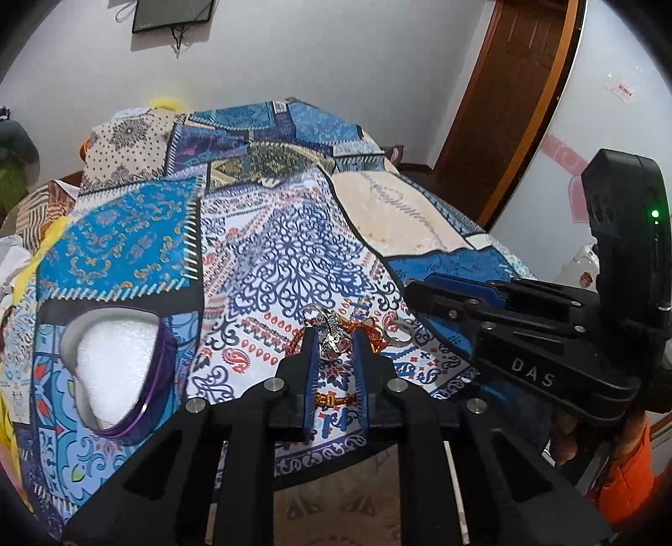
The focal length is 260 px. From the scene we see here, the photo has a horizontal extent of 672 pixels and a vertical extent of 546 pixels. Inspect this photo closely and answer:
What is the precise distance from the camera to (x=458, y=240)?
31.4 cm

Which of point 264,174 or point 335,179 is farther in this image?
point 264,174

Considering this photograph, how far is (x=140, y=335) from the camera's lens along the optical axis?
5.66 inches

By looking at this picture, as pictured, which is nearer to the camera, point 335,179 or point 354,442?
point 354,442

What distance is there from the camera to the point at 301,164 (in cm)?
45.5

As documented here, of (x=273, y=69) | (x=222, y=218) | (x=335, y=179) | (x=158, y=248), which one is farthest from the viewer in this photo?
(x=273, y=69)

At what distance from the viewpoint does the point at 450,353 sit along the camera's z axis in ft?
0.506

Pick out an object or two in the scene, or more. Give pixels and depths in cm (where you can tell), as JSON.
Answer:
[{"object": "red-orange cord bracelet", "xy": [333, 401]}, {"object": "patterned bedspread", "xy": [273, 234], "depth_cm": 21.3}, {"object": "heart-shaped purple jewelry box", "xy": [113, 365]}, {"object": "silver ring", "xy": [330, 331]}, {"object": "wooden door", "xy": [504, 105], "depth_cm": 126.4}]

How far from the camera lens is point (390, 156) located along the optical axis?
1521 mm

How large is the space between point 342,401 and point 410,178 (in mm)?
2164

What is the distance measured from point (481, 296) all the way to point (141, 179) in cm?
56.4

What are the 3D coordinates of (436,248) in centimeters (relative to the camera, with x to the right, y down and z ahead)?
(10.8, -2.4, 26.5)

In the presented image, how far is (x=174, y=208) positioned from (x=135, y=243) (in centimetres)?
7.2

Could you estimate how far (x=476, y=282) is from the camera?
14.7 cm

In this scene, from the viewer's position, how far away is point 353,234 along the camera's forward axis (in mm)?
255

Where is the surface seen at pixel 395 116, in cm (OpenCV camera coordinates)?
(43.1, -112.8, 161.5)

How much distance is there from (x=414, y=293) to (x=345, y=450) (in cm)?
10.6

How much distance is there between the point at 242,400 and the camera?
6.9 cm
